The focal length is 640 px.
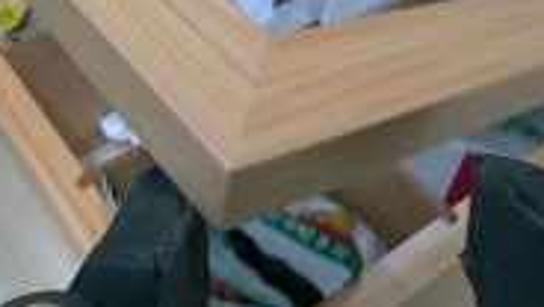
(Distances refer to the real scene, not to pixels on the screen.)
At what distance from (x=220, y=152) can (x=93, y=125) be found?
0.618ft

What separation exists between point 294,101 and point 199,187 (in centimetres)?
1.8

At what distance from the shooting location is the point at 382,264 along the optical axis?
15.4 cm

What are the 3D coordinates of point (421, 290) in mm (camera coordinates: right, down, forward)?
(36, 33, 153)

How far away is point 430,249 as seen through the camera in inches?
6.16

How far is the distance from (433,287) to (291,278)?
0.119 ft

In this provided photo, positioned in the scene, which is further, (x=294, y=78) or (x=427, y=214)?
(x=427, y=214)

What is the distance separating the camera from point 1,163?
282mm

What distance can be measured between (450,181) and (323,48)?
0.102 m

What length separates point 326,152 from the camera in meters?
0.088

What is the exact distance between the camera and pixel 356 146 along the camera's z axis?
0.091 metres

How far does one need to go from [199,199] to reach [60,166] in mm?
107

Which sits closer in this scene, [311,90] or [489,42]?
[311,90]

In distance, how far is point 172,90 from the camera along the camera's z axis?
9.0cm

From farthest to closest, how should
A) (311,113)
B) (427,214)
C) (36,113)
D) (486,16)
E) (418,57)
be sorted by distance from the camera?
(36,113)
(427,214)
(486,16)
(418,57)
(311,113)

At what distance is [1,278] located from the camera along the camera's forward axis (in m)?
0.245

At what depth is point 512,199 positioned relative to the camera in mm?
82

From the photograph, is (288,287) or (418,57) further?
(288,287)

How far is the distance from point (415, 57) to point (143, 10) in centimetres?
4.7

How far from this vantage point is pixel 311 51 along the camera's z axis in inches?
4.09

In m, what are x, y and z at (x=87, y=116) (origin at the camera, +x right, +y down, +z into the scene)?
(-0.073, -0.014, 0.254)

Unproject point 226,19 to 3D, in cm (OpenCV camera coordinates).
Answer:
(-0.8, -2.3, 11.1)

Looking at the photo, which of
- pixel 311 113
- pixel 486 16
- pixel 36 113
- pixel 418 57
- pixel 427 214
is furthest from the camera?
pixel 36 113
